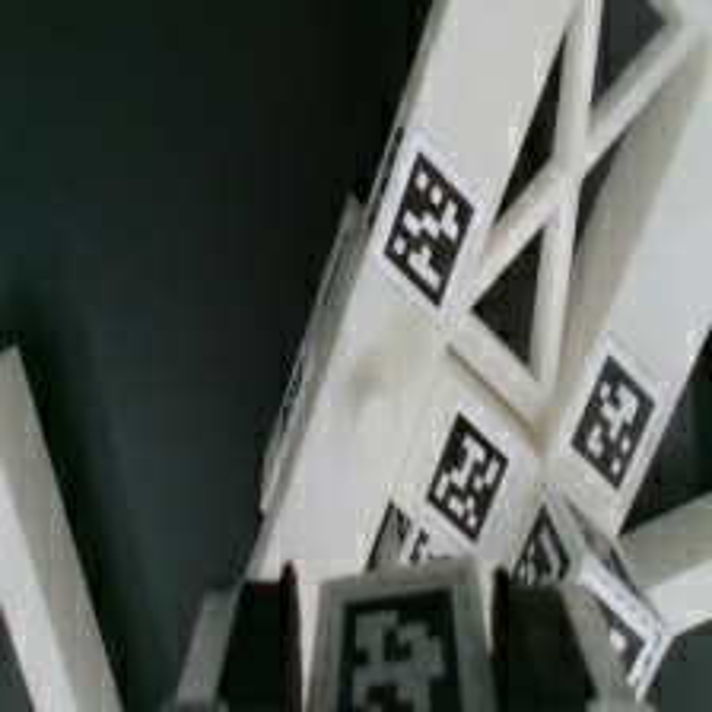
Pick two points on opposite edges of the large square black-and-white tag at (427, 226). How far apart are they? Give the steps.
True size ≈ 2.9 cm
Edge pixels: (382, 210), (478, 246)
Size in the image = √((478 − 382)² + (246 − 210)²) = 103 px
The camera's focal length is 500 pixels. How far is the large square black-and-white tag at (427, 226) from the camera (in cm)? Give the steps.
Depth = focal length × true size ÷ size in the image = 500 × 2.9 ÷ 103 = 14.1 cm
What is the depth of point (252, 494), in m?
0.269
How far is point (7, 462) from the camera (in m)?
0.233
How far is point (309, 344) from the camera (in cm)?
23.3
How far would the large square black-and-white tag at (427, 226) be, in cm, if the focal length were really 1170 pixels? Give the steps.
Depth = focal length × true size ÷ size in the image = 1170 × 2.9 ÷ 103 = 32.9 cm
